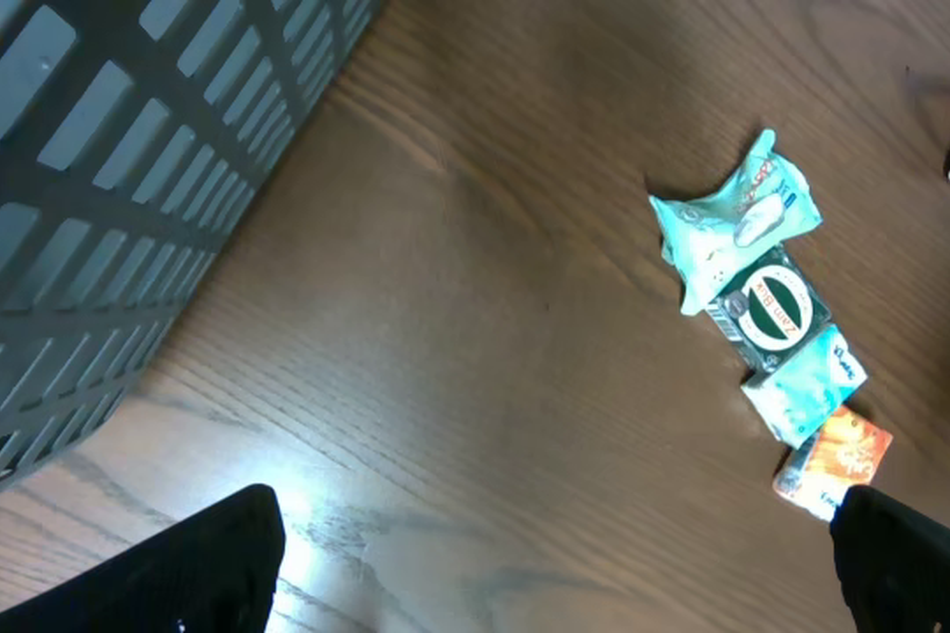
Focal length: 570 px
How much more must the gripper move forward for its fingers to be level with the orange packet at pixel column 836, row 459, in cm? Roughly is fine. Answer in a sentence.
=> The orange packet at pixel column 836, row 459 lies ahead of the gripper tips, along the gripper axis, by 23 cm.
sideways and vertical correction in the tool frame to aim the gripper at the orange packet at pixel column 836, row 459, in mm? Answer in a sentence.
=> To center the orange packet at pixel column 836, row 459 on the tool axis, the gripper moves 191 mm to the right and 182 mm down.
